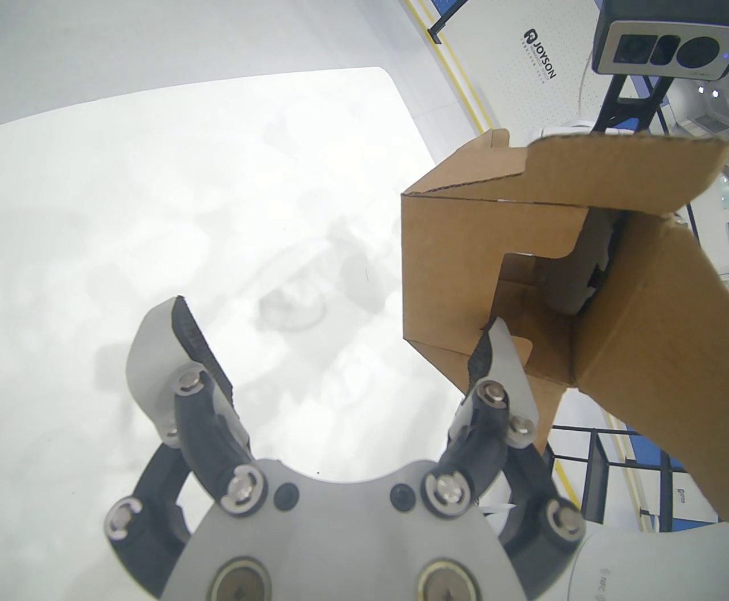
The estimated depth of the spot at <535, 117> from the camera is 2215 mm.
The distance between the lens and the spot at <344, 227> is 386 mm.
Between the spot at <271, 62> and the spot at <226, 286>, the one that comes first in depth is the spot at <226, 286>.
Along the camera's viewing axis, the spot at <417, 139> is 554 mm out.
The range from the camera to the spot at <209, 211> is 273 mm.
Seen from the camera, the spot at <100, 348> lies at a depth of 199 mm.
